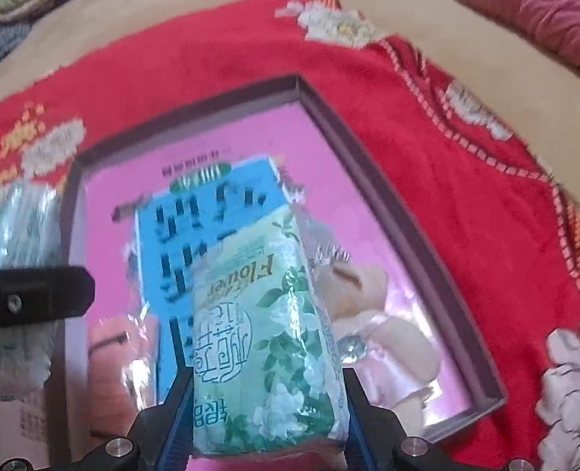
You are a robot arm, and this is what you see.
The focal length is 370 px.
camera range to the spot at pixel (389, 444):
74 mm
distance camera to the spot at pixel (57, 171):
343 mm
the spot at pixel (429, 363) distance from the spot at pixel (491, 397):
41 mm
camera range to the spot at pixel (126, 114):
381 mm
